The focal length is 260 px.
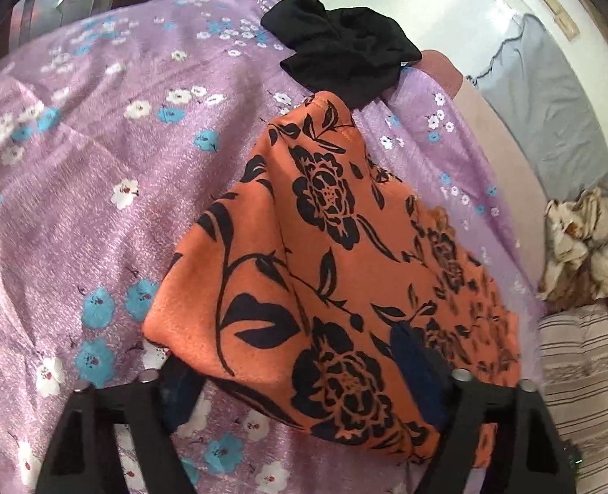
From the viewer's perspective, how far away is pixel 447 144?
0.424 metres

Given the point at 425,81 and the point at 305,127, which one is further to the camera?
the point at 425,81

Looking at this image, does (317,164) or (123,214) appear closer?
(123,214)

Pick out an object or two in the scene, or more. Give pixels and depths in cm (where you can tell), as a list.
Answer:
- crumpled black garment [342,60]: 31.3 cm
- purple floral bedsheet [79,194]

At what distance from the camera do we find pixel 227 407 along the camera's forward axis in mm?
102

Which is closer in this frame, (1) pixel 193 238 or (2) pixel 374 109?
(1) pixel 193 238

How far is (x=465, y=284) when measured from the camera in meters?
0.261

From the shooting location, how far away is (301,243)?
0.146 m

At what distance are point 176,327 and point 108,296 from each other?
5.4 cm

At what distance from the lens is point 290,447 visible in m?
0.105

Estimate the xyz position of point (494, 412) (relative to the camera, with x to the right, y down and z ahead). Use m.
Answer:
(0.058, 0.050, 0.049)

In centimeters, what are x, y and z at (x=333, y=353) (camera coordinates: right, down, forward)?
(1.5, 5.5, 12.5)

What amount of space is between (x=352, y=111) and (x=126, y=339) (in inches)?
14.52

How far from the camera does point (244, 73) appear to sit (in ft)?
0.771

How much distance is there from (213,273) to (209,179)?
90mm

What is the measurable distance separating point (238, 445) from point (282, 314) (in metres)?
0.076

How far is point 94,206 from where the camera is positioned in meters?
0.106

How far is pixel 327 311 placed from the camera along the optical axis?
0.139 metres
